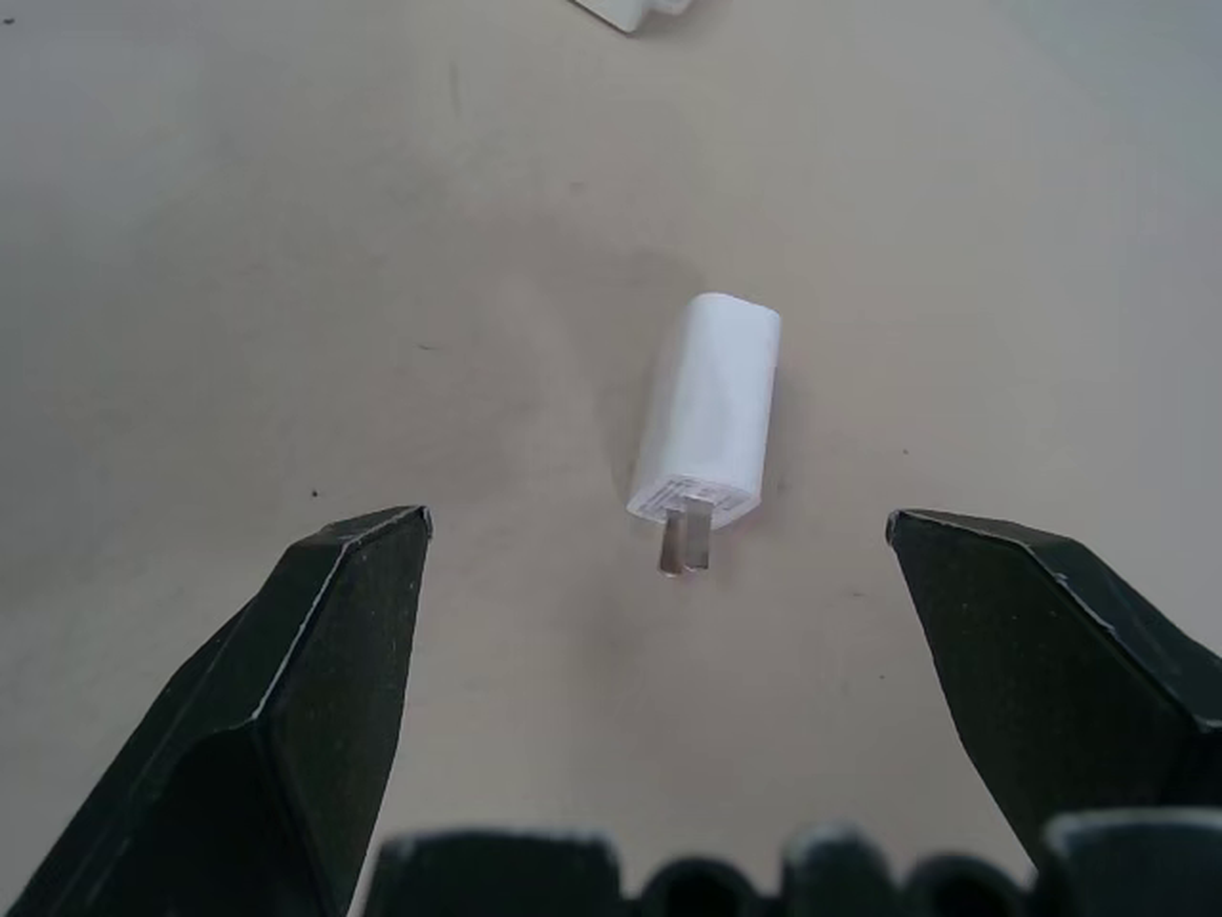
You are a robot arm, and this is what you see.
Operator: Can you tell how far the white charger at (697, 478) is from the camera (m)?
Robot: about 0.173 m
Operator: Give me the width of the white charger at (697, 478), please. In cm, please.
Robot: about 3.0 cm
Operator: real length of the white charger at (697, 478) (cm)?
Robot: about 6.9 cm
